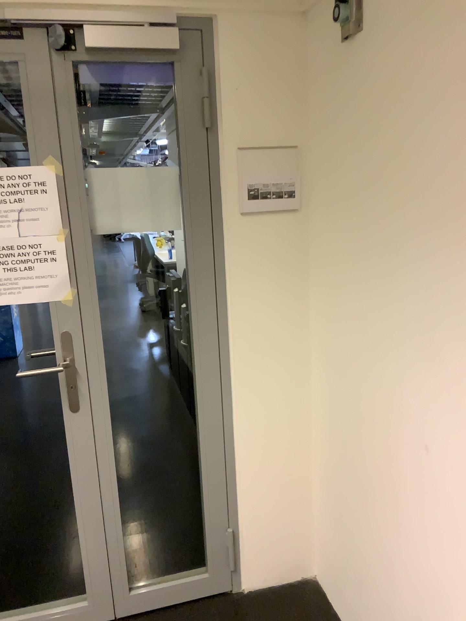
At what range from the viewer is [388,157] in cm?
130

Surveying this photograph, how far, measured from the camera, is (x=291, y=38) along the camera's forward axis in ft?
5.53

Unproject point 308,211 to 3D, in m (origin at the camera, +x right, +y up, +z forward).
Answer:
(0.27, 0.32, 1.81)

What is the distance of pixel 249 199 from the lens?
175cm

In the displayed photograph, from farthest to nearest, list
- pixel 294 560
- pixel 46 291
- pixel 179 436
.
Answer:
1. pixel 179 436
2. pixel 294 560
3. pixel 46 291

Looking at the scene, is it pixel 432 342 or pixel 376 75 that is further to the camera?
pixel 376 75

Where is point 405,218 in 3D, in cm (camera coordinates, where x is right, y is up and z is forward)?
(42, 21, 126)

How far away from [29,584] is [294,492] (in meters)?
1.17

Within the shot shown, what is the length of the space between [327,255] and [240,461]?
842mm

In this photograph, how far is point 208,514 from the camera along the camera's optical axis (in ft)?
6.49

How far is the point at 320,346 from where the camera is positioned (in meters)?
1.88

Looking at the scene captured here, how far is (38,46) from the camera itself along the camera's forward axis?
5.00 feet

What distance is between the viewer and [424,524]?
1.30 metres

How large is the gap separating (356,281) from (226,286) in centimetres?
47

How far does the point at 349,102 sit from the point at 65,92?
84 cm

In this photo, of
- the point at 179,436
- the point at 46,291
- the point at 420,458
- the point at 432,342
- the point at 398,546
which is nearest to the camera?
the point at 432,342

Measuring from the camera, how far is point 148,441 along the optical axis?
3.31m

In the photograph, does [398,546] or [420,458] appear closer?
[420,458]

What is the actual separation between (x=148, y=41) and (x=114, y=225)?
57 cm

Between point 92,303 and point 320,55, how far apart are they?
1064mm

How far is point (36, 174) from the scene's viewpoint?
5.21ft

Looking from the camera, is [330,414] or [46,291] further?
[330,414]

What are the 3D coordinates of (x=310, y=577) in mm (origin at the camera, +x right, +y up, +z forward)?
(319, -1110, 2109)
